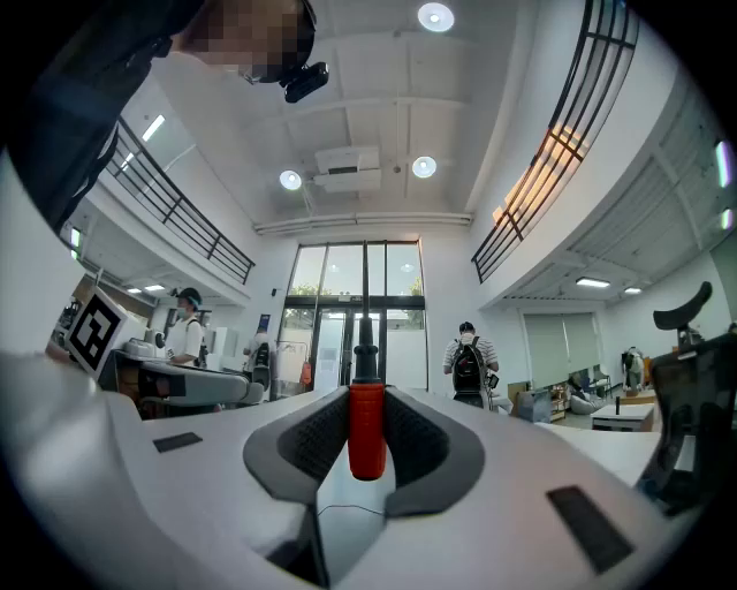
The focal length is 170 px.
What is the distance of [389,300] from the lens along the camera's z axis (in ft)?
13.50

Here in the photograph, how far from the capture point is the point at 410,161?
3826 millimetres

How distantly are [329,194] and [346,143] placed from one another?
154.6cm

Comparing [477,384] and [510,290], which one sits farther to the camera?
[510,290]

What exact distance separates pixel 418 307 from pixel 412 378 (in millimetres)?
1622

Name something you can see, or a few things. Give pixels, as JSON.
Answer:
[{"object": "screwdriver", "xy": [365, 428]}]

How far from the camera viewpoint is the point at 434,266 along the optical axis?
4.09 metres

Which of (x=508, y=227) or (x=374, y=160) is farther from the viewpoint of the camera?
(x=374, y=160)

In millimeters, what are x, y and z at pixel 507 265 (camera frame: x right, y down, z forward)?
(2376, -572, 2502)

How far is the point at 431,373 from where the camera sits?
3.31 m

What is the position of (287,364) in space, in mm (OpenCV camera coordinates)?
(-1919, 1541, 3682)

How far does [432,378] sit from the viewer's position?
3.27 m

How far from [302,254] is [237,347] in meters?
3.15

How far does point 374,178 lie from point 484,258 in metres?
3.25

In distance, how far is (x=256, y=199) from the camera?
14.040ft

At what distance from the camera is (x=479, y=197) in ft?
11.58

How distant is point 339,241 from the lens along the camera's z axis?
491.1 centimetres

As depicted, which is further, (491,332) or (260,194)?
(260,194)
